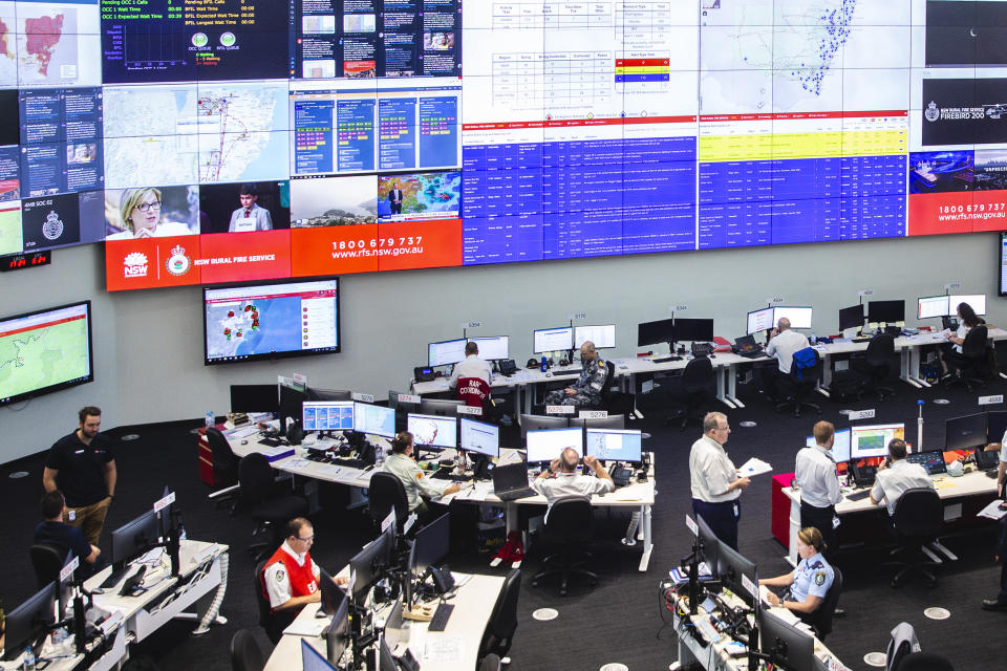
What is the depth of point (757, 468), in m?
8.242
